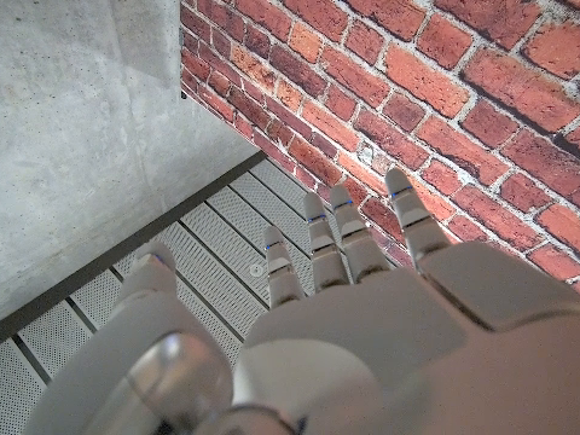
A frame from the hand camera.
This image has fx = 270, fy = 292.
(1) I'd like the distance from the camera to the spot at pixel column 503, row 93. Report lengths in cm. Round it.
Solution: 49 cm
(2) Depth reading at the spot at pixel column 71, row 340 in cm? Round it.
Solution: 113 cm
(3) Give me the range from the camera to the spot at pixel column 475, row 52. Report lengths in cm. Round it.
Solution: 48 cm
(4) I want to know how far the spot at pixel column 439, row 82 is from the camera. Report lengths in cm. Round it.
Solution: 54 cm
